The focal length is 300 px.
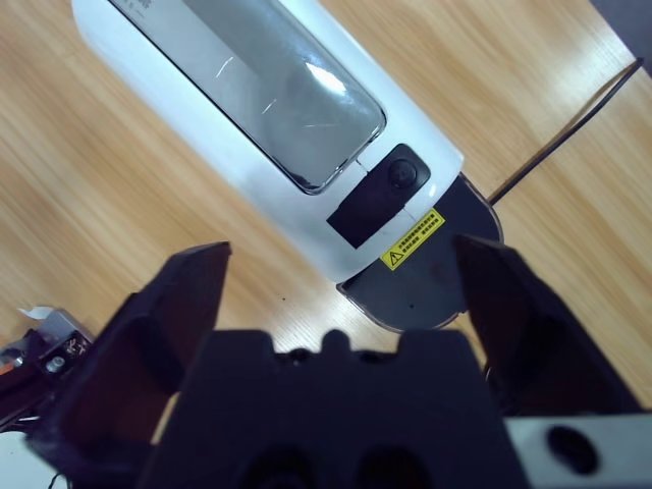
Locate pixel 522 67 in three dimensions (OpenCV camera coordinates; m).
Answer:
(0.211, -0.216, 0.336)

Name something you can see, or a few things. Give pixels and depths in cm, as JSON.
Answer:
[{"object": "black button", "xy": [404, 173], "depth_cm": 13.1}]

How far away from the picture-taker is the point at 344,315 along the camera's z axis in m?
0.366

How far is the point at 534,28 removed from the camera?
331 mm

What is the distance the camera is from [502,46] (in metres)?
0.334

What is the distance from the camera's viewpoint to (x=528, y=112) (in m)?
0.341

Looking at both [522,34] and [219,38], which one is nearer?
[219,38]

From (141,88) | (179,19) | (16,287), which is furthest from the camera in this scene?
(16,287)

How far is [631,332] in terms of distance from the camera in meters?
0.374

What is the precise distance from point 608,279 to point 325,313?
35.0 cm

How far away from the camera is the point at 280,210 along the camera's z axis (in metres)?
0.146

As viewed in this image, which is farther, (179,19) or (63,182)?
(63,182)

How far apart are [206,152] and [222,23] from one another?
5.5 centimetres

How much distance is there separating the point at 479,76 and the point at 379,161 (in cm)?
30.0

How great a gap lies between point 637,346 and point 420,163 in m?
0.454

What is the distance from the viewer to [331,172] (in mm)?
133

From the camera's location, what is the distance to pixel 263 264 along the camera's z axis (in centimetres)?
35.8

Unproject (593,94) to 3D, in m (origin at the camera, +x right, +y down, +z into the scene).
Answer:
(0.299, -0.190, 0.339)
